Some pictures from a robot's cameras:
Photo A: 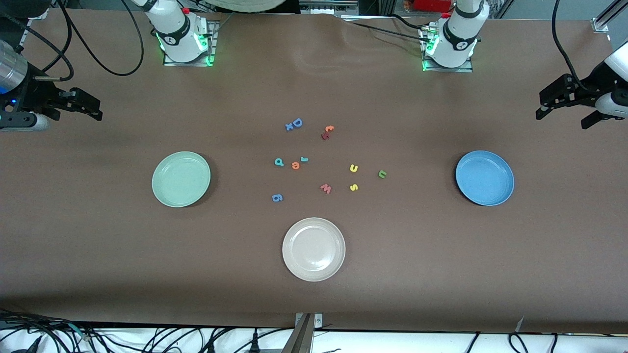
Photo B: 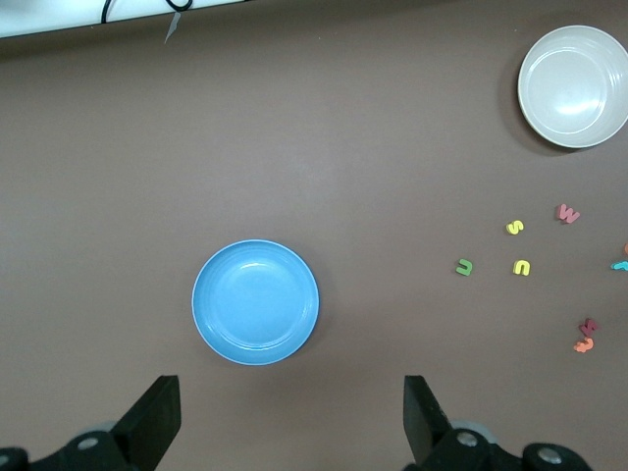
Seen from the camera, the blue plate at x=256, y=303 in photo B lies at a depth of 61.0 centimetres.
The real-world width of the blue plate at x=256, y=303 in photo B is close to 19.9 centimetres.
